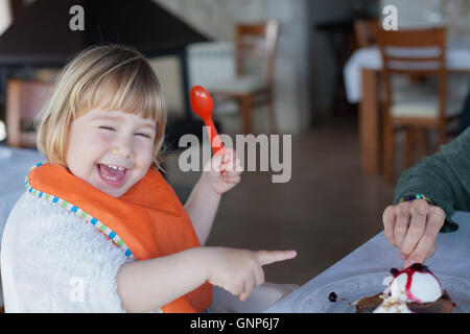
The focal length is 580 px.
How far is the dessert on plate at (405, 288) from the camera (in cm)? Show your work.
Endpoints: (355, 304), (455, 304)
Physical span ≈ 11.0 cm
Span in pixels = 455 - 355 = 100 px
Distance from the camera = focal length * physical span / span in pixels = 580 * 11.0 / 100 = 63.8 cm
